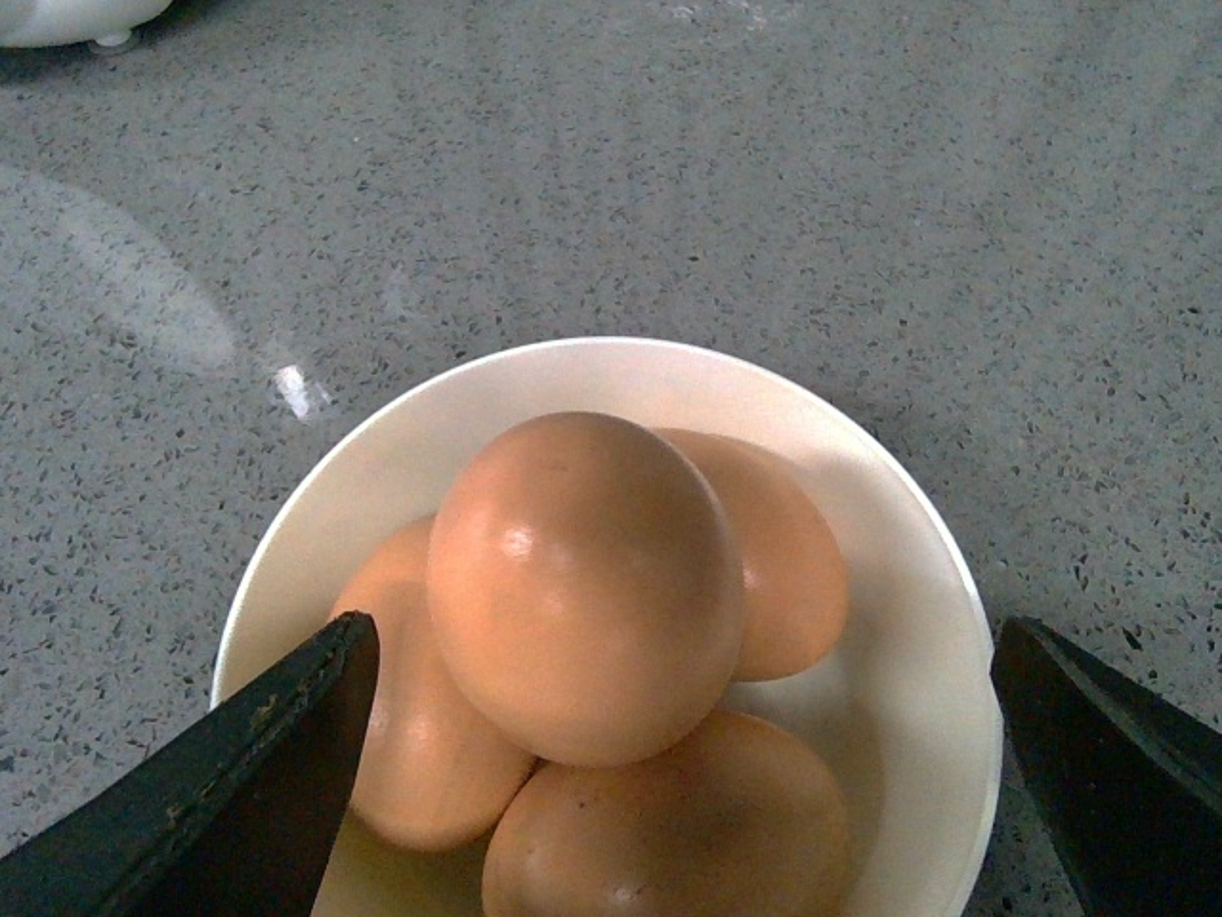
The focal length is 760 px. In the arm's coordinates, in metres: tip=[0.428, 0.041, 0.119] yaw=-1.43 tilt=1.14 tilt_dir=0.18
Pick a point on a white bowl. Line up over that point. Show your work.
White bowl: pixel (898, 707)
Going straight down, the gripper lands at: (672, 638)
Offset right in the picture ≈ 0.037 m
Offset up in the picture ≈ 0.001 m
Picture right, in the arm's axes = (cos(yaw), sin(yaw)) = (cos(-1.43), sin(-1.43)) = (0.140, -0.990)
Picture up, in the arm's axes = (-sin(yaw), cos(yaw)) = (0.990, 0.140)
Move = offset right × picture right + offset up × picture up = 0.037 × (0.140, -0.990) + 0.001 × (0.990, 0.140) = (0.006, -0.036) m
Target = tip + move = (0.428, 0.041) + (0.006, -0.036) = (0.434, 0.005) m
Length of the move = √(0.006² + (-0.036)²) = 0.036 m
Already lined up (within 0.02 m)? 0.036 ≥ 0.02, so no
